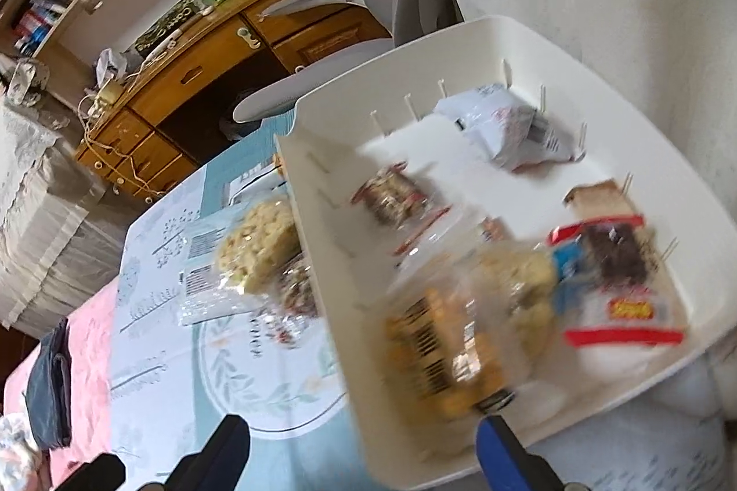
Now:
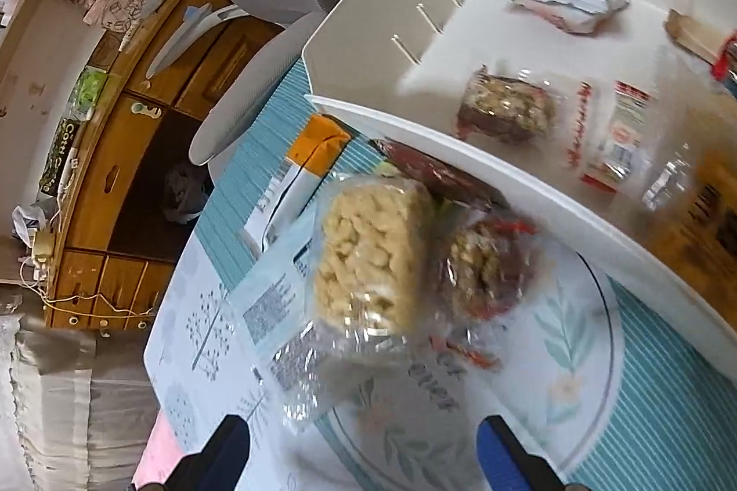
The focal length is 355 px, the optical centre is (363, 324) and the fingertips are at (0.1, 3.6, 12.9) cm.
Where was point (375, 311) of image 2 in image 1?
[237, 274]
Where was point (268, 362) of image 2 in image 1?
[188, 273]
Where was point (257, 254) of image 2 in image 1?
[224, 206]
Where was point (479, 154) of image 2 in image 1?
[309, 221]
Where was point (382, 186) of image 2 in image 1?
[285, 209]
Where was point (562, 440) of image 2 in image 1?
[298, 413]
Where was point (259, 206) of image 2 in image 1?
[242, 177]
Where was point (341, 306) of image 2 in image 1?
[226, 261]
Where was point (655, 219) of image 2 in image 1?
[391, 306]
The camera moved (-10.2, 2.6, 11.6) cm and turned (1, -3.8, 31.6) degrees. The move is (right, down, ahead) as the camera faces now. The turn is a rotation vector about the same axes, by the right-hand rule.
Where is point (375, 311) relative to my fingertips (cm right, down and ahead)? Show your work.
In image 1: (237, 274)
Lens distortion: too large to triangulate
Estimated depth ≈ 18.6 cm
Right of the camera = (x - centre x) · depth / focal length = (375 - 363) · 18.6 / 355 = 0.6 cm
Down from the camera = (y - centre y) · depth / focal length = (311 - 324) · 18.6 / 355 = -0.7 cm
Offset = (right, down, depth) - fingertips = (0.6, -0.7, 18.6) - (0.1, 3.6, 12.9) = (0.5, -4.3, 5.7) cm
Between the fingers? no
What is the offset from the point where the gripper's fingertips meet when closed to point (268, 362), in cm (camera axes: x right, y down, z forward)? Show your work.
In image 1: (188, 273)
Lens distortion: too large to triangulate
Estimated depth ≈ 26.1 cm
Right of the camera ≈ -7.2 cm
Down from the camera ≈ 2.9 cm
Offset = (right, down, depth) - fingertips = (-7.2, 2.9, 26.1) - (0.1, 3.6, 12.9) = (-7.3, -0.7, 13.2) cm
Between the fingers? no
